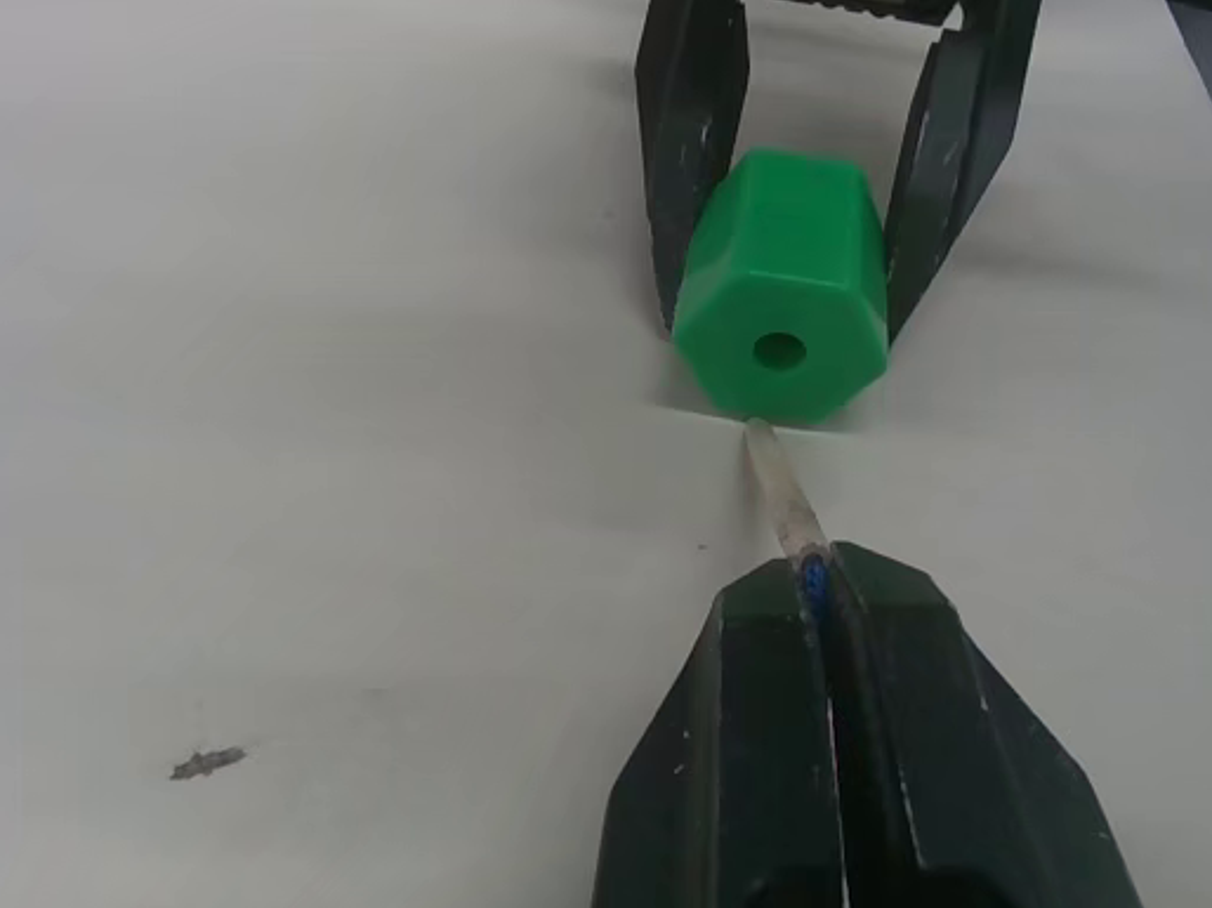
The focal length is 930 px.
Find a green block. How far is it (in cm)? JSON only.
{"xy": [781, 321], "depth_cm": 13.0}
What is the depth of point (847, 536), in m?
0.134
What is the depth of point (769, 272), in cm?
12.5
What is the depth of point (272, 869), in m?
0.100
